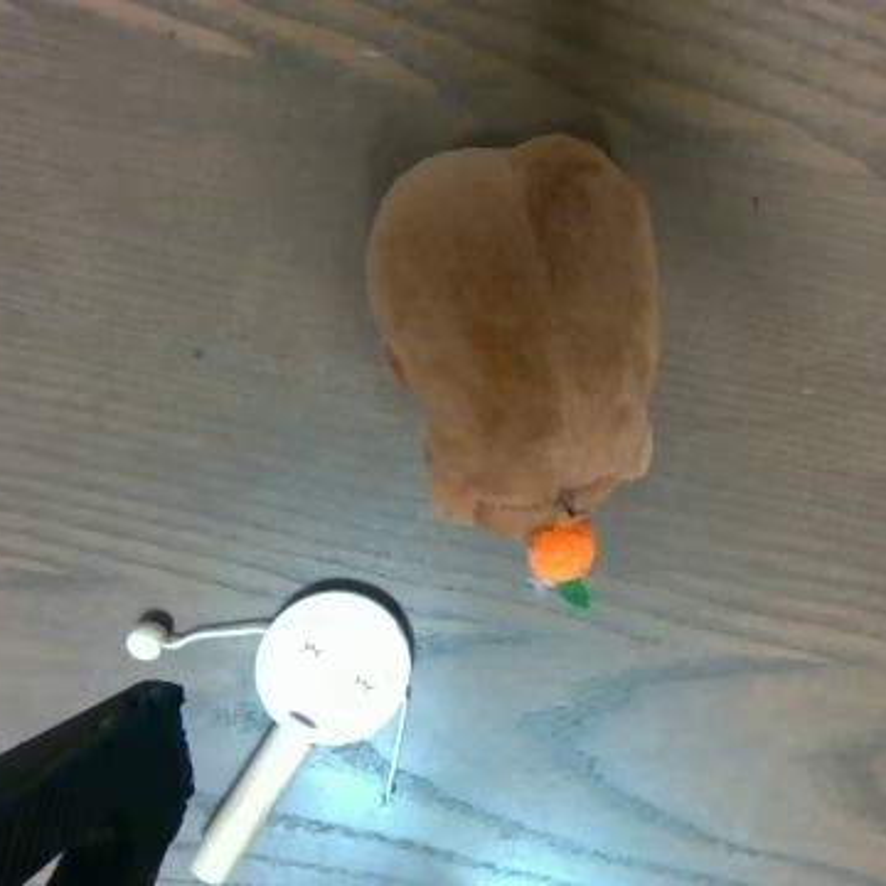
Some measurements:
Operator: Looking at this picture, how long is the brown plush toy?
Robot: 108 mm.
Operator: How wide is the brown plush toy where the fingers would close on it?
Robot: 75 mm.
